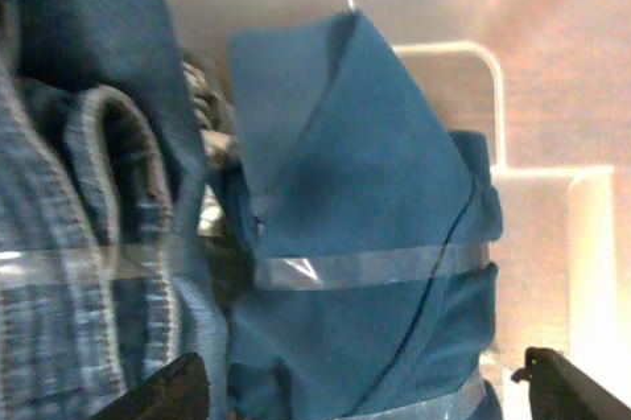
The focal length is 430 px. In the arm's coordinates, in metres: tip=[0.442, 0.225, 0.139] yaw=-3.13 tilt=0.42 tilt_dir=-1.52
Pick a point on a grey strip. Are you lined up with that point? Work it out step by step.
Grey strip: at (368, 268)
Spot straight below the gripper: (352, 311)
Error right in the picture ≈ 0.006 m
Error up in the picture ≈ 0.016 m
Picture right, in the arm's axes = (cos(yaw), sin(yaw)) = (cos(-3.13), sin(-3.13)) = (-1.000, -0.012)
Picture up, in the arm's axes = (-sin(yaw), cos(yaw)) = (0.012, -1.000)
Move = error right × picture right + error up × picture up = 0.006 × (-1.000, -0.012) + 0.016 × (0.012, -1.000) = (-0.006, -0.016) m
Goal = tip + move = (0.442, 0.225) + (-0.006, -0.016) = (0.436, 0.209) m
Length of the move = √((-0.006)² + (-0.016)²) = 0.017 m
Lined up (within 0.02 m)? 0.017 < 0.02, so yes
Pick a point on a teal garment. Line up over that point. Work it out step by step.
Teal garment: at (357, 181)
Spot straight below the gripper: (352, 311)
Error right in the picture ≈ 0.002 m
Error up in the picture ≈ 0.049 m
Picture right, in the arm's axes = (cos(yaw), sin(yaw)) = (cos(-3.13), sin(-3.13)) = (-1.000, -0.012)
Picture up, in the arm's axes = (-sin(yaw), cos(yaw)) = (0.012, -1.000)
Move = error right × picture right + error up × picture up = 0.002 × (-1.000, -0.012) + 0.049 × (0.012, -1.000) = (-0.001, -0.049) m
Goal = tip + move = (0.442, 0.225) + (-0.001, -0.049) = (0.441, 0.176) m
Length of the move = √((-0.001)² + (-0.049)²) = 0.049 m
Already lined up (within 0.02 m)? 0.049 ≥ 0.02, so no
